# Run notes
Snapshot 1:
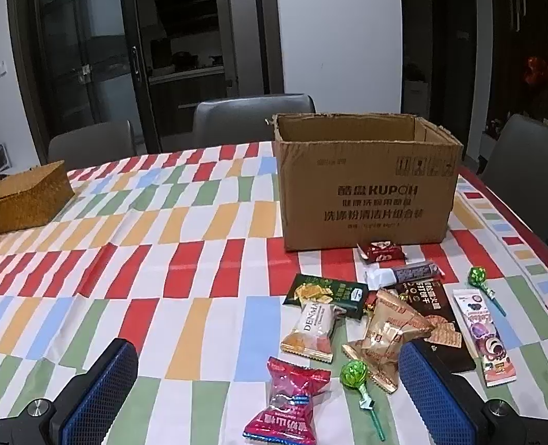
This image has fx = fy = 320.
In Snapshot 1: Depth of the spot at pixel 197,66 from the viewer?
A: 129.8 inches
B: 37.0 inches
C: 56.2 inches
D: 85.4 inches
A
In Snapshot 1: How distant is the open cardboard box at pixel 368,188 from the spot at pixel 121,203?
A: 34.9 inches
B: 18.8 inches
B
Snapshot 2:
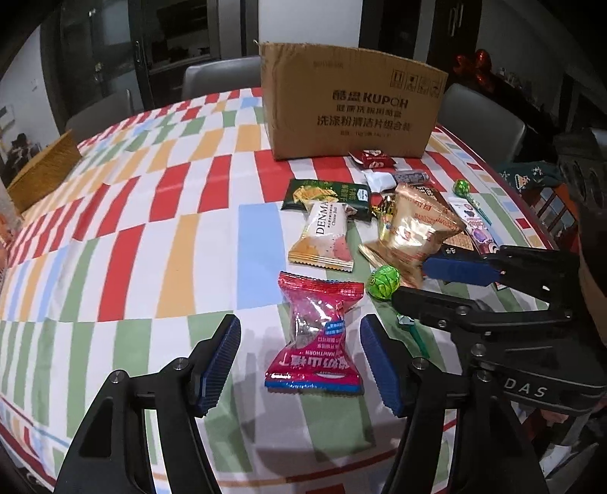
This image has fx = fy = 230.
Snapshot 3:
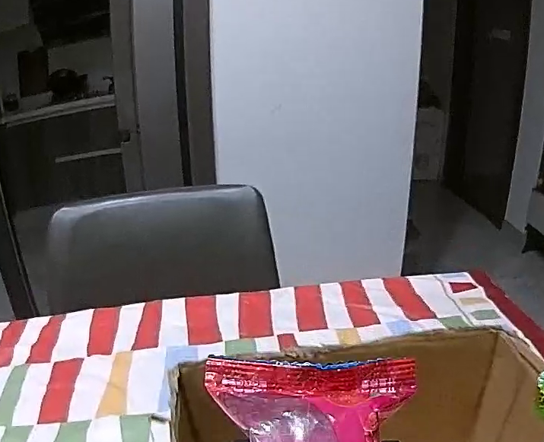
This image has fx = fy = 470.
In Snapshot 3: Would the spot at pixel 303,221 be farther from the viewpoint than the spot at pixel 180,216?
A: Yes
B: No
A
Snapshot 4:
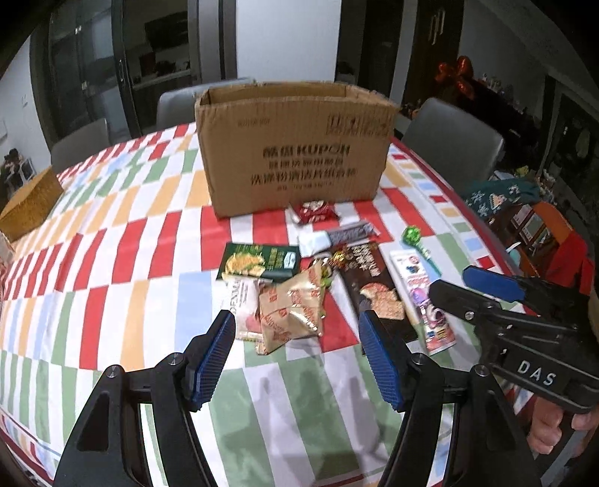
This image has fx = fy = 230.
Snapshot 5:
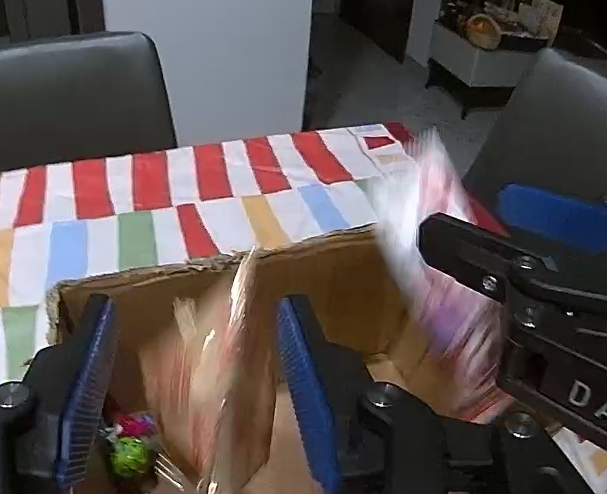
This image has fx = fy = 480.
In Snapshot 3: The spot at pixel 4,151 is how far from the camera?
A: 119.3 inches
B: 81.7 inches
A
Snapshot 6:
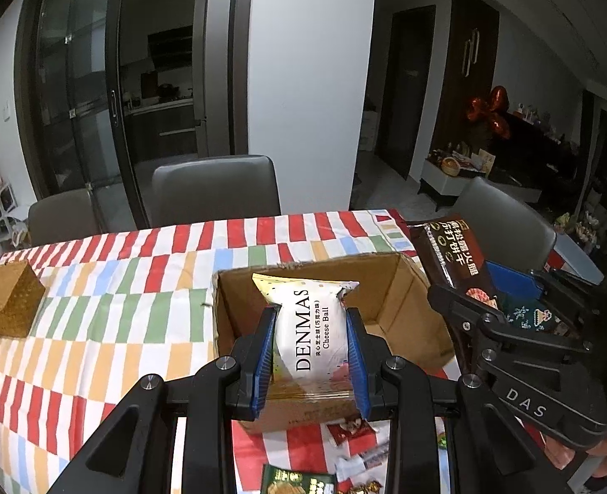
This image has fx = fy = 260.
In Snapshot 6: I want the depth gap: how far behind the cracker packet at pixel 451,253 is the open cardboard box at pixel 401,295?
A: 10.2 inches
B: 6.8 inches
B
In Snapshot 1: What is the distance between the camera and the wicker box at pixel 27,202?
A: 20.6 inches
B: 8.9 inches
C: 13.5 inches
A
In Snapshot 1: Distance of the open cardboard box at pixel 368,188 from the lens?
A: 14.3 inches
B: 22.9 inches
A
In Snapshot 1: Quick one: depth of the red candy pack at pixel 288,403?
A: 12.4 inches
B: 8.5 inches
B
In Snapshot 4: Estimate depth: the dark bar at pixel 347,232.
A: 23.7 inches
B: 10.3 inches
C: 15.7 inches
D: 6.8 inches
B
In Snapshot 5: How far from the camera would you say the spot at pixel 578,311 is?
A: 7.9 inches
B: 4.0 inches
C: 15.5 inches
B
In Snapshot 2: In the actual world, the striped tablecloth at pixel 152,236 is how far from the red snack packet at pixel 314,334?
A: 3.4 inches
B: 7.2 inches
B
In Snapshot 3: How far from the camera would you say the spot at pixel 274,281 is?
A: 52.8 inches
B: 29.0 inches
B
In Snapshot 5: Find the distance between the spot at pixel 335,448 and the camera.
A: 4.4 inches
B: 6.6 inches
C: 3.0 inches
C
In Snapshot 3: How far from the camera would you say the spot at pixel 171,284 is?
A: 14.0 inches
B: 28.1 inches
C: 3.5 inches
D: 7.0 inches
B
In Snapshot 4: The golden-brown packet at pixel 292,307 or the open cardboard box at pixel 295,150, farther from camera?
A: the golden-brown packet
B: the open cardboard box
B
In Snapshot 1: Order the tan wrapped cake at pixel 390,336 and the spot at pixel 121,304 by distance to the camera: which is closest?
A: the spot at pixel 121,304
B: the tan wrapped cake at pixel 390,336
B
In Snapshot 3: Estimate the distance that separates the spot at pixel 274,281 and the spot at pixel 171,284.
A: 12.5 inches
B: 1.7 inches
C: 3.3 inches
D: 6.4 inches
D
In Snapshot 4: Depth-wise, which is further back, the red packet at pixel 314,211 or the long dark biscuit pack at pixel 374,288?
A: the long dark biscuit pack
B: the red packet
B
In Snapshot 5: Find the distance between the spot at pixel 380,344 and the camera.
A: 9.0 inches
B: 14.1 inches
B
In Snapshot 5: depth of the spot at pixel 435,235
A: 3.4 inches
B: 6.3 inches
B
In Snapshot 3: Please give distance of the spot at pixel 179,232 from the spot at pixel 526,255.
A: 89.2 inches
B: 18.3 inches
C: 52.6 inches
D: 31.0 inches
A
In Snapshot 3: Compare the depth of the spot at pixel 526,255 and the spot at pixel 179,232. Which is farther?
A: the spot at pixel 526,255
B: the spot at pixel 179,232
A
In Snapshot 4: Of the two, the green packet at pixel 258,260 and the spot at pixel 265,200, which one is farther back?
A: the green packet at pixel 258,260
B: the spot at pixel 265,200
B
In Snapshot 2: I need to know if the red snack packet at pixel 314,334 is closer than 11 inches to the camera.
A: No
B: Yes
B
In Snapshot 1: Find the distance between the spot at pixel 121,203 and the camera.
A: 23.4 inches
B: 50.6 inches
A
